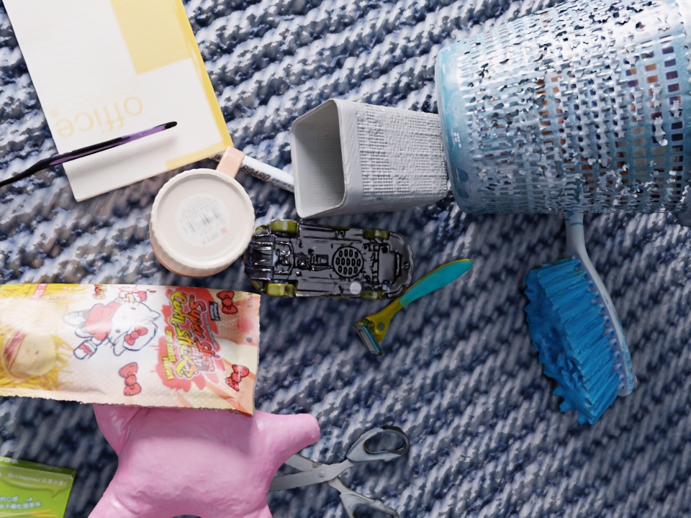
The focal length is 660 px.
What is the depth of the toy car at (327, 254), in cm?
60.6
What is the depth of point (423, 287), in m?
0.618
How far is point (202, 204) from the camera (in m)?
0.509
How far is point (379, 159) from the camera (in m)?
0.544
